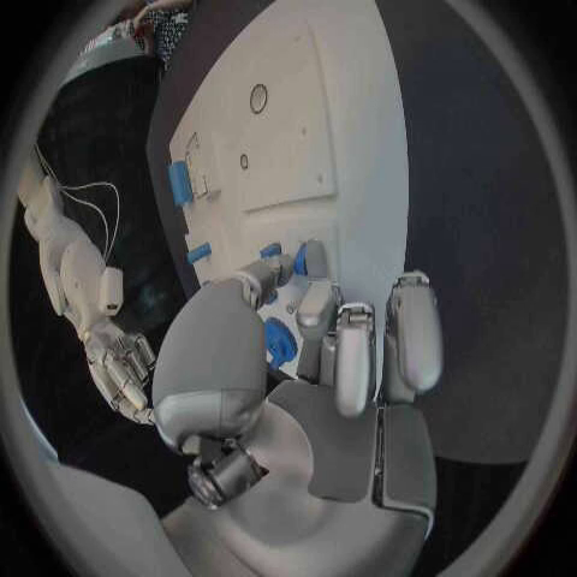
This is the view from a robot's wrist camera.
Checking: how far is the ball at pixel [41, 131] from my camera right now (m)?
No ball in this image
